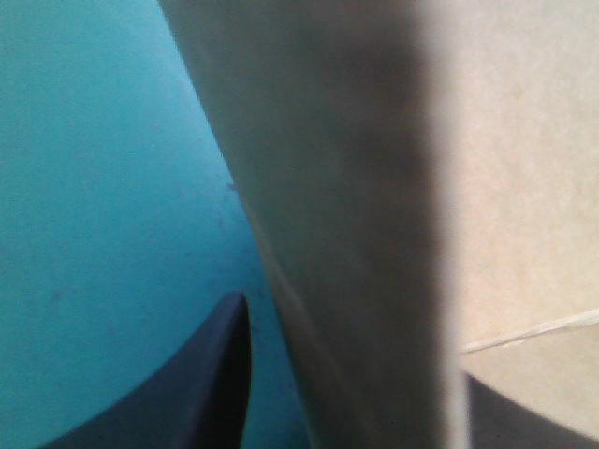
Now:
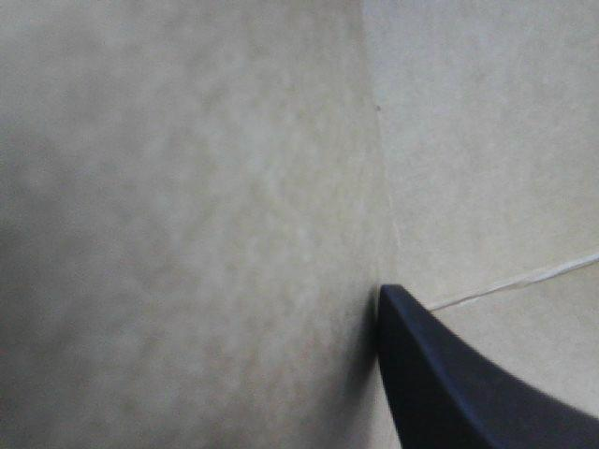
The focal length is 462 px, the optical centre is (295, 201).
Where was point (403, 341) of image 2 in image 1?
on the gripper
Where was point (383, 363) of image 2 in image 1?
on the gripper
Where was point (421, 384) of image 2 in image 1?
on the gripper
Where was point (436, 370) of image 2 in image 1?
on the gripper
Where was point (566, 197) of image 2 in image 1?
out of view
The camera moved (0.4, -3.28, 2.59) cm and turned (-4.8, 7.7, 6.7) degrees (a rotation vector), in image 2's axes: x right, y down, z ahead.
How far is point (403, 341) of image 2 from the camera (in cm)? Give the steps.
Same point in image 1: it moves with the camera, so can't triangulate
Depth by eye ≈ 9.5 cm
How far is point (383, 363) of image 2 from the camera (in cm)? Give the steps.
Same point in image 1: it moves with the camera, so can't triangulate
Depth by eye ≈ 11.2 cm
